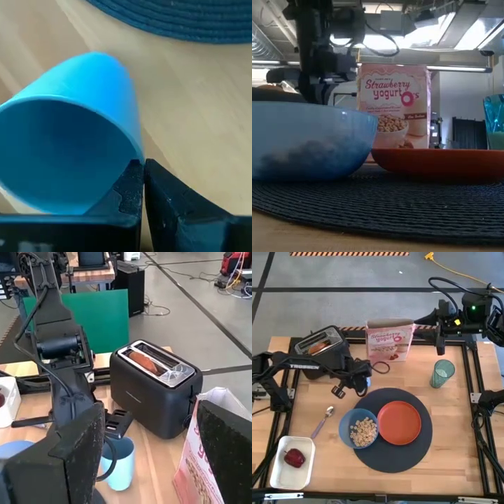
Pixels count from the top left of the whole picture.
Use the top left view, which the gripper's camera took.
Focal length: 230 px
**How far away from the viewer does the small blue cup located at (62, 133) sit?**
6.0 inches.

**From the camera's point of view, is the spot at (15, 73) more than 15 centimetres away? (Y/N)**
Y.

